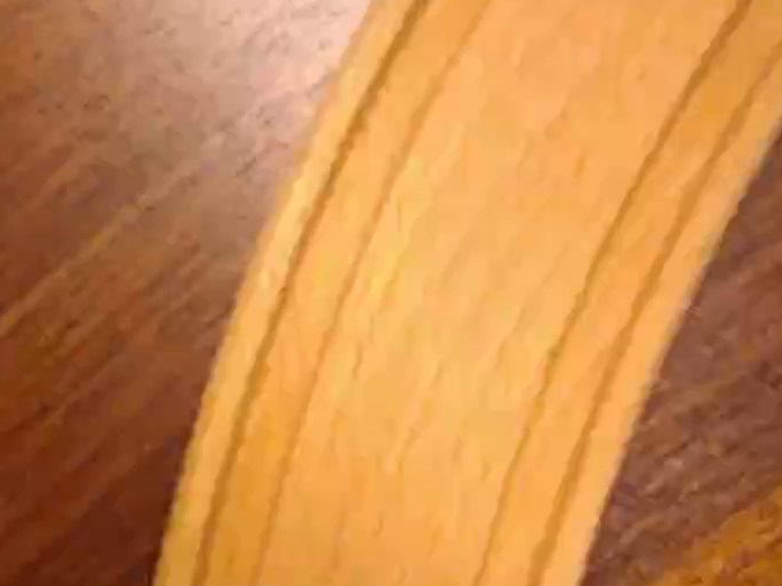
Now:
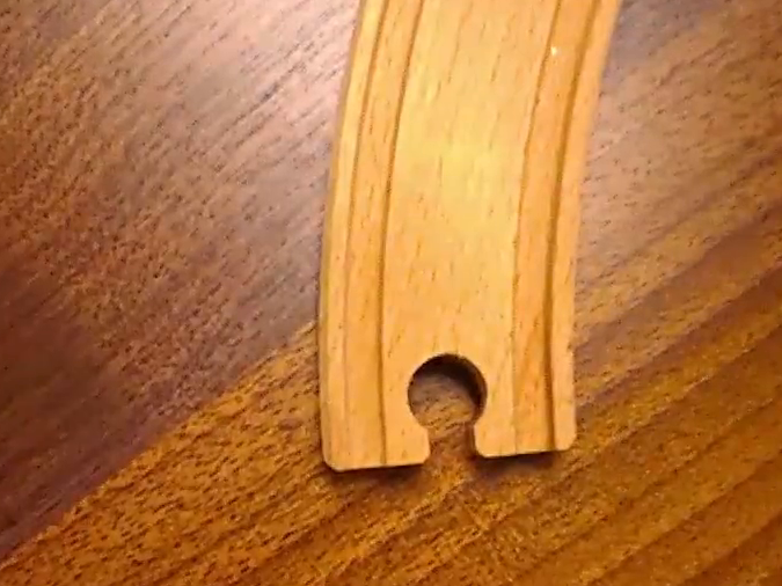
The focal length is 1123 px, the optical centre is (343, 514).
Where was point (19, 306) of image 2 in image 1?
out of view
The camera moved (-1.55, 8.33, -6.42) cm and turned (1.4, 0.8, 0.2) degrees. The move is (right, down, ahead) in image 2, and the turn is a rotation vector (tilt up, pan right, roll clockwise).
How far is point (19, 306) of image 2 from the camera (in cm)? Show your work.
In image 1: out of view, so can't triangulate
Depth by eye ≈ 18.7 cm
